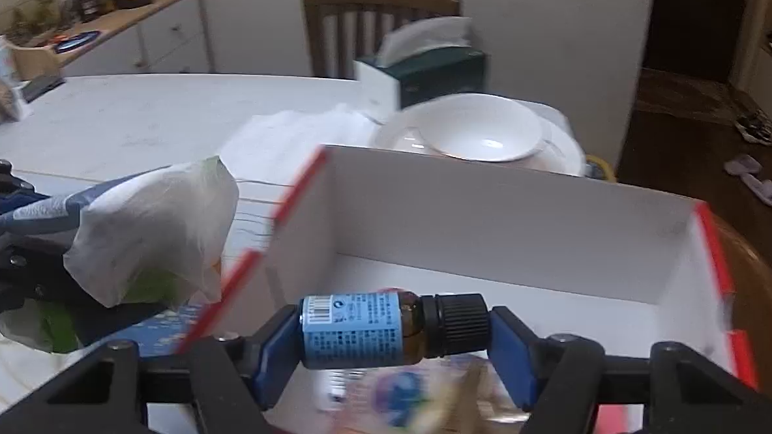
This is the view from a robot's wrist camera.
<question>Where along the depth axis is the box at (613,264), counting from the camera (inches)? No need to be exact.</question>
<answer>Somewhere near 13 inches.</answer>
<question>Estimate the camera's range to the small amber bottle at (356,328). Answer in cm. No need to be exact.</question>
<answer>Somewhere near 14 centimeters.</answer>
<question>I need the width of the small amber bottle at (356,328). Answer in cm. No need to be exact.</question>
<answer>Somewhere near 2 centimeters.</answer>
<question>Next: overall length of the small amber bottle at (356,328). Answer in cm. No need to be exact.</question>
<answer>It measures roughly 6 centimeters.</answer>
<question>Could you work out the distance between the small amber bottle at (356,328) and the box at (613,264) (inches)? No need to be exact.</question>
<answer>Looks like 11 inches.</answer>
